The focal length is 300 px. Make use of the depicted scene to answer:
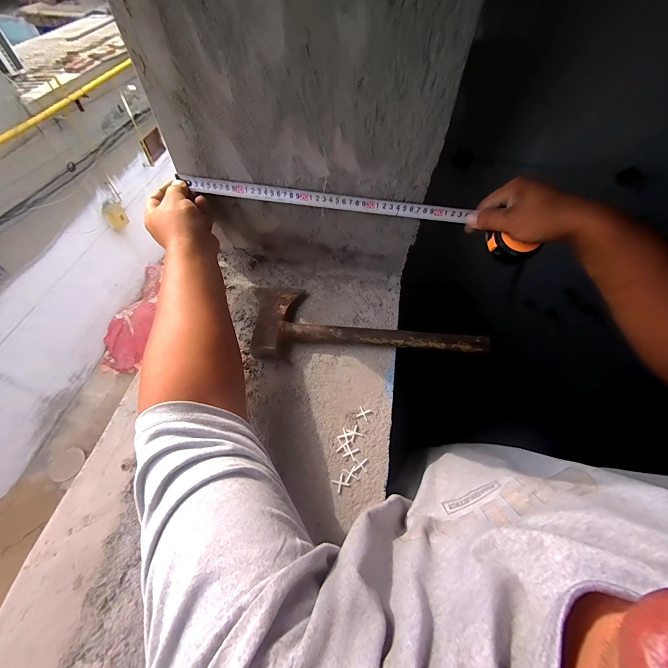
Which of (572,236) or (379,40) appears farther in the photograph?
(572,236)

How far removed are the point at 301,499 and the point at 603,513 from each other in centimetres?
27.9

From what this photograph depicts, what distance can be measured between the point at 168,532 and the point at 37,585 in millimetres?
251

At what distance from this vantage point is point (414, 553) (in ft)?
0.831

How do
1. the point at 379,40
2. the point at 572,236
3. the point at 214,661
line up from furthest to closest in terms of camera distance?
the point at 572,236, the point at 379,40, the point at 214,661

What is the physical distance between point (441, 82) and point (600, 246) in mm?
254

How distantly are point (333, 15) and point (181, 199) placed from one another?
273mm

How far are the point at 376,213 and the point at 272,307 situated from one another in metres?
0.216

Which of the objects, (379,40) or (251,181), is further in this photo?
(251,181)

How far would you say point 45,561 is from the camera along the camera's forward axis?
0.321 meters

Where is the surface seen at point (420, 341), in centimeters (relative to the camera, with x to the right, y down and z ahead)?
(13.0, 1.1, 45.4)

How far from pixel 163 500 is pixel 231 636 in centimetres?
10.9

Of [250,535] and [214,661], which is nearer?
[214,661]

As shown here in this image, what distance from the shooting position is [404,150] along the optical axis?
38.8 centimetres

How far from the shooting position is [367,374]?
44.9 centimetres

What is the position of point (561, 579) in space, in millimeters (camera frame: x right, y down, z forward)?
(150, 162, 201)

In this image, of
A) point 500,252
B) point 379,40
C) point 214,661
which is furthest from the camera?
point 500,252

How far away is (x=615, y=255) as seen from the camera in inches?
13.55

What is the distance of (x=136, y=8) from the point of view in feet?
1.044

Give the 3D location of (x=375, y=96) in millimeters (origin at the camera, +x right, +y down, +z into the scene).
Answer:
(47, -270, 347)

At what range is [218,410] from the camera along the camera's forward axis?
0.298m

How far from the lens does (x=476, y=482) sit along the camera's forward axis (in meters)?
0.380

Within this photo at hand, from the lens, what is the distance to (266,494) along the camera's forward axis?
0.771ft
